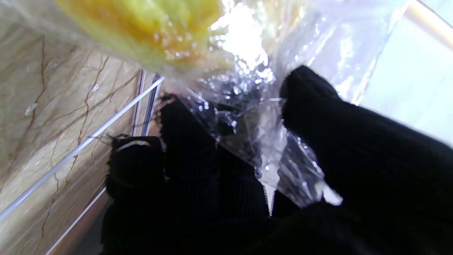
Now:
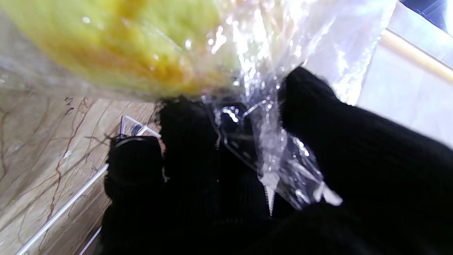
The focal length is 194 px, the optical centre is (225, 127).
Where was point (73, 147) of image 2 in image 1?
[100, 82]
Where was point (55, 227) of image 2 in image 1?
[80, 162]
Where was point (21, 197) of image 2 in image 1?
[56, 120]
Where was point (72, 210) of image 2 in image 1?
[95, 149]
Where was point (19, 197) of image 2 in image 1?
[54, 120]
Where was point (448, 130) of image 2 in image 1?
out of view
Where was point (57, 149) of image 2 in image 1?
[88, 79]
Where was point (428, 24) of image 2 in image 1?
out of view
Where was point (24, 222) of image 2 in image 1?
[56, 147]
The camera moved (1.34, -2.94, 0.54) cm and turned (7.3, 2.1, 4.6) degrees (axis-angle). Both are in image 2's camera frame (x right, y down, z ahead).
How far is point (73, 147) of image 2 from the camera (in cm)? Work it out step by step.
In image 1: (100, 82)
Lens distortion: small
Corrected for the turn = (100, 82) rotated by (-7.3, -2.1, -4.6) degrees = (90, 117)
Disparity in y = 117 - 147 = -30 px
Pixels from centre = 117 - 127 = -10 px
Depth = (focal length · move down - pixels from centre · move ahead) / disparity = (194 · (-2.94) - (-10) · 0.54) / (-30) = (-570.36 - (-5.4)) / (-30) = -564.96 / (-30) = 18.8 cm
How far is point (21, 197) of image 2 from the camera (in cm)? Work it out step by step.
In image 1: (56, 120)
Lens distortion: too large to triangulate
Depth by eye ≈ 15.2 cm
